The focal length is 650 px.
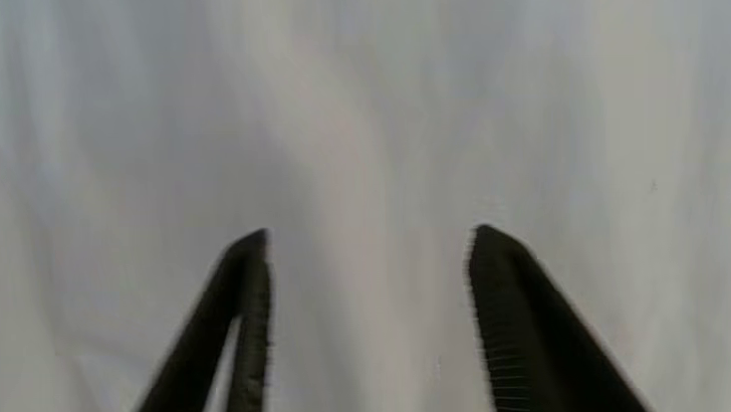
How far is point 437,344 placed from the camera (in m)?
0.229

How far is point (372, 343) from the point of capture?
0.712ft

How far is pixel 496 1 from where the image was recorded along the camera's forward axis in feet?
0.760

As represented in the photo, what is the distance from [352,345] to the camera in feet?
0.706

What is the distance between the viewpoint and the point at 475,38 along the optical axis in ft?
0.754

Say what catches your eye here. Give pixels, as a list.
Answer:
- duvet (71, 158)

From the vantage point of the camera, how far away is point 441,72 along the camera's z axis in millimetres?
224

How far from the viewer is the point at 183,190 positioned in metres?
0.193

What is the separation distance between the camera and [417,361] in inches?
8.74
